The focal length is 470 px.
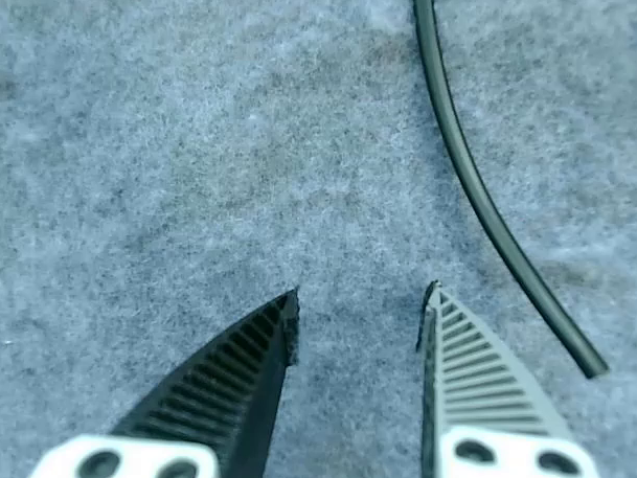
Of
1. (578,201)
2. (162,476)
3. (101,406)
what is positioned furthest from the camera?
(101,406)

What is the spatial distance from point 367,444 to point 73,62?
0.138 meters

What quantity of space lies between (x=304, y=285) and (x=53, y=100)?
94mm

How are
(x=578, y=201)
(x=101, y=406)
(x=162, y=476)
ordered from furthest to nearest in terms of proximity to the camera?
1. (x=101, y=406)
2. (x=578, y=201)
3. (x=162, y=476)

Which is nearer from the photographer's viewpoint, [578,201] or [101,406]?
[578,201]

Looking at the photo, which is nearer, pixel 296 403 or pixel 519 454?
pixel 519 454

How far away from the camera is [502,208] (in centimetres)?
11.9

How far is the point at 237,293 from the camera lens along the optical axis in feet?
0.432

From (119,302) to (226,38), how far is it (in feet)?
0.266

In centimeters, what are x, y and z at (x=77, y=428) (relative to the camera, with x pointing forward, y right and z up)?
(14.0, -7.1, -5.6)

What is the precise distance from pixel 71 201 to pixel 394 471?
4.68 inches

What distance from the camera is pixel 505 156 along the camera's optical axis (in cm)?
11.9

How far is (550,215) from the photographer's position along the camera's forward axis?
0.117 meters

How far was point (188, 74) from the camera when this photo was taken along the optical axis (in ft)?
0.442

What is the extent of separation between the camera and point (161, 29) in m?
0.136

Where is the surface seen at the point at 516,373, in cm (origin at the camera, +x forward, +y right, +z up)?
(9.2, 3.8, -2.6)

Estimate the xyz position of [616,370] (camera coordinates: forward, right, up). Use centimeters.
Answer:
(11.4, 7.2, -3.2)

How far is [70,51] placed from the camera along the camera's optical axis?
0.142 meters

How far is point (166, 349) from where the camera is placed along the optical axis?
13.5 centimetres

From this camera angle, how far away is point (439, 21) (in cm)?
12.2

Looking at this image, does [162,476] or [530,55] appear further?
[530,55]
